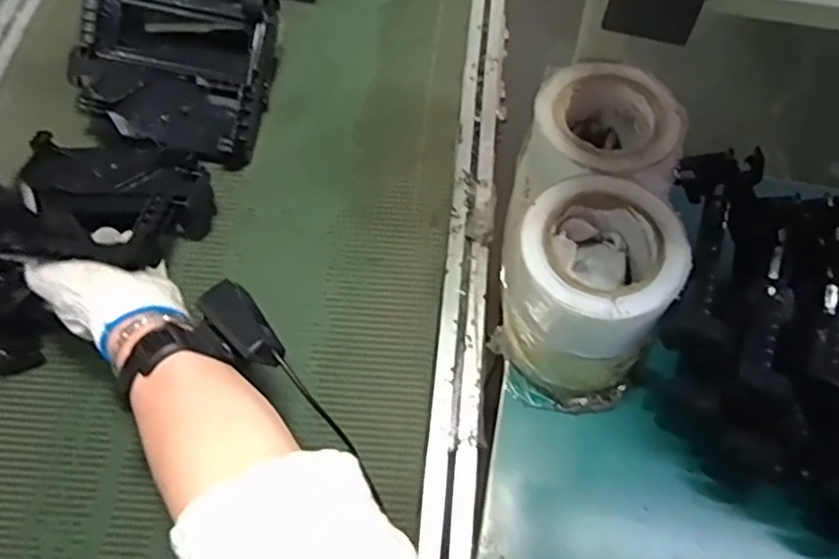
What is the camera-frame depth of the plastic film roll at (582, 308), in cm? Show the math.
Opposite edges: (640, 186), (527, 385)
Physical size parallel to the image plane ≈ 18.3 cm
Apparent size = √((640 - 527)² + (385 - 186)²) = 229 px
Focal length ≈ 660 px
Depth = focal length × physical size / apparent size = 660 × 18.3 / 229 = 52.7 cm
